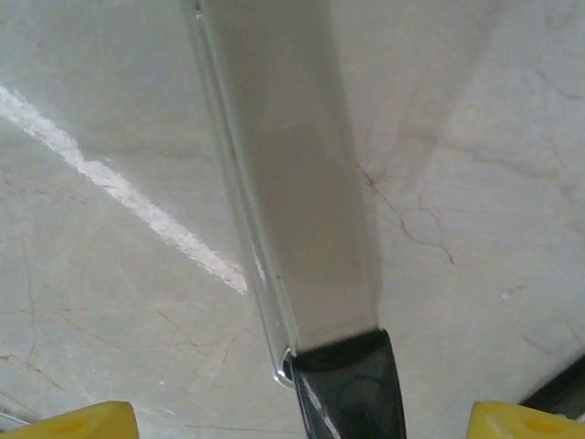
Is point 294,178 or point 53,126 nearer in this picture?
point 294,178

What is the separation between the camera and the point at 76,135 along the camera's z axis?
127 mm

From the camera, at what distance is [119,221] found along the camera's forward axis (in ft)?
0.47

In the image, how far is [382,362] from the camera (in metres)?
0.12

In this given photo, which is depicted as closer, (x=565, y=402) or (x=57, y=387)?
(x=57, y=387)

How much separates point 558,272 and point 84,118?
0.18 meters

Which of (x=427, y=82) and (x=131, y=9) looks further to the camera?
(x=427, y=82)

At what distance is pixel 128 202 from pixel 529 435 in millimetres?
114

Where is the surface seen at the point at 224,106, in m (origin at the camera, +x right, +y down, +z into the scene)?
(-0.013, -0.022, 0.095)

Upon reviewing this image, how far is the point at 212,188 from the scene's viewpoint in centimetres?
14.4

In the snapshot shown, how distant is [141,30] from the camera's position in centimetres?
11.8

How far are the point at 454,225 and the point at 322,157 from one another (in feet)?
0.29

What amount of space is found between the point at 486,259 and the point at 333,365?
3.84 inches

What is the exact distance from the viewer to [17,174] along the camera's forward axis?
12.9cm

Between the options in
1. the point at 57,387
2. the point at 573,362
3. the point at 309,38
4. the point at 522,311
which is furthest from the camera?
the point at 573,362

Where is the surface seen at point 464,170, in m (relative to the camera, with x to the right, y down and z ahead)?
(0.057, -0.016, 0.160)

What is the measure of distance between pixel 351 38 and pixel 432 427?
19.5 cm

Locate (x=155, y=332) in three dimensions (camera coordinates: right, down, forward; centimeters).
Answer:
(-4.8, 3.9, 16.7)

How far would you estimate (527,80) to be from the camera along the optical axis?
0.15 meters

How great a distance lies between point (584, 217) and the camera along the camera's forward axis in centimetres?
18.4

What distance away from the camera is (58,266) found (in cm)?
14.6

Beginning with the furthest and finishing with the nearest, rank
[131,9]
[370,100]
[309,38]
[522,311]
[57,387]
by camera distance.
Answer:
1. [522,311]
2. [57,387]
3. [370,100]
4. [131,9]
5. [309,38]

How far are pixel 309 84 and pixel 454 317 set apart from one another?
0.450ft
